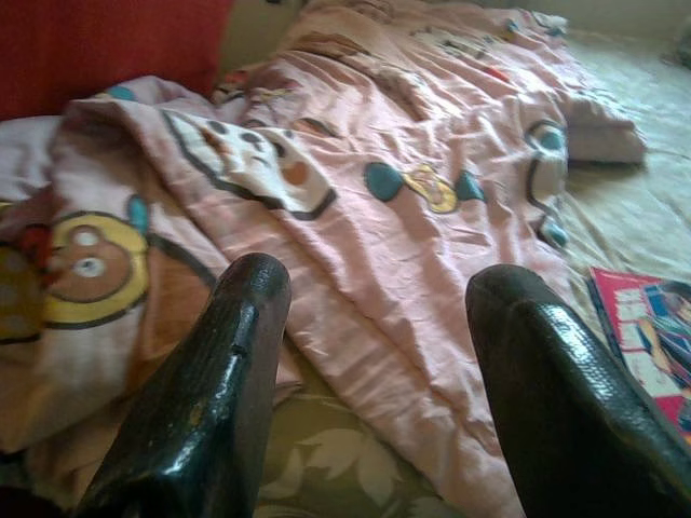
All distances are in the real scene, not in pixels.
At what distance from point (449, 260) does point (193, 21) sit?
0.47 meters

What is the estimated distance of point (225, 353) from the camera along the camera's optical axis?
63 millimetres

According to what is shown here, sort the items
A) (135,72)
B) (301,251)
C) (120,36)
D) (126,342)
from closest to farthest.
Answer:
(126,342) → (301,251) → (120,36) → (135,72)

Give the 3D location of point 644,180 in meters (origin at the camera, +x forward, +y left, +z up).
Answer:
(0.652, -0.457, 0.121)

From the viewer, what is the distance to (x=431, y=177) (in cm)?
47.7

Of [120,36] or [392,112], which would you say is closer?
[120,36]

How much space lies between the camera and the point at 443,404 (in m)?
0.31

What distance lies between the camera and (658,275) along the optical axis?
0.48m

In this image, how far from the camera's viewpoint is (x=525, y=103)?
1.781 feet

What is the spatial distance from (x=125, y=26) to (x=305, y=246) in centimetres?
33.0

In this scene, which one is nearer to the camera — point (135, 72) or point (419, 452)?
point (419, 452)

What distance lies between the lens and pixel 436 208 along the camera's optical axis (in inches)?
17.55

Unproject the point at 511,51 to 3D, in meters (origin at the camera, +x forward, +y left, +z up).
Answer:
(1.024, -0.398, 0.501)

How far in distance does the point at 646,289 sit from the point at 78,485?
52.1 centimetres

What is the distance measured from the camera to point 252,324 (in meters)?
0.07

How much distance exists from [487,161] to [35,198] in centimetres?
43.7

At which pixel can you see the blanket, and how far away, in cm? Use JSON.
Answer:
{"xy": [378, 162], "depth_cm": 46.6}

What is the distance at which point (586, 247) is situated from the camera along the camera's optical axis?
0.50 m
